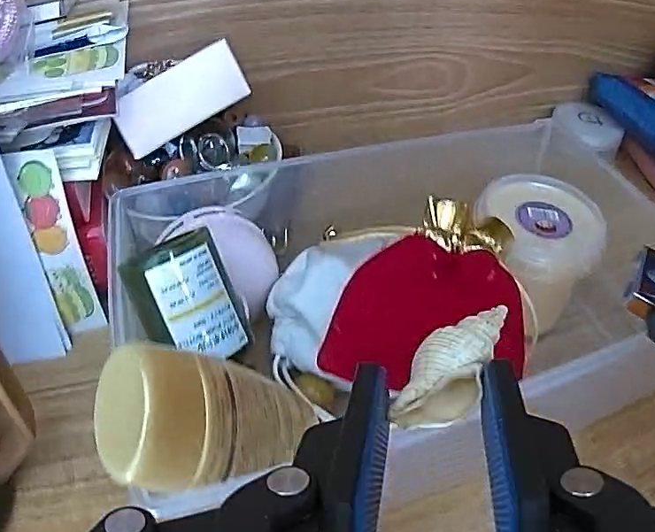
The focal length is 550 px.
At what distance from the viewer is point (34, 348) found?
264mm

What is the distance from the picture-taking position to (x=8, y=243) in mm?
227

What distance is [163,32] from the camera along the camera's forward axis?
1.004 feet

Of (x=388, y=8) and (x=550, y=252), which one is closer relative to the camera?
(x=550, y=252)

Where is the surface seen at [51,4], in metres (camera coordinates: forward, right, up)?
(0.229, -0.147, 0.127)

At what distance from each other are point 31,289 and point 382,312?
0.18 meters

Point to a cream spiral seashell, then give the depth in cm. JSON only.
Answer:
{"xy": [451, 355], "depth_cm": 12.1}

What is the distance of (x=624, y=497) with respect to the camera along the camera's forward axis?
0.07m

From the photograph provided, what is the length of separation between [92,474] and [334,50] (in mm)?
293

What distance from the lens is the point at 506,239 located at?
22.5cm

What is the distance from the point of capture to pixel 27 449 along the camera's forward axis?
0.621ft

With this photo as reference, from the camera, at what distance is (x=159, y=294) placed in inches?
7.63

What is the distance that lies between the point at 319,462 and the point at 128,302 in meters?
0.14

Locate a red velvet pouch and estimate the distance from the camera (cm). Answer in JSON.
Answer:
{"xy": [429, 302], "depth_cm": 21.1}

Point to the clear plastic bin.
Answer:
(615, 368)

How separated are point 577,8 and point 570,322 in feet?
0.87

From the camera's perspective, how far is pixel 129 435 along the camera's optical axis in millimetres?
132

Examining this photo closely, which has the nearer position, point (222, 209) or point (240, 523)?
point (240, 523)

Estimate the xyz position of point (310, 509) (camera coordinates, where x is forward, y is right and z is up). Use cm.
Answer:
(7.8, -0.4, -3.7)

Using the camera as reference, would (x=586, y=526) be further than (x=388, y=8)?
No
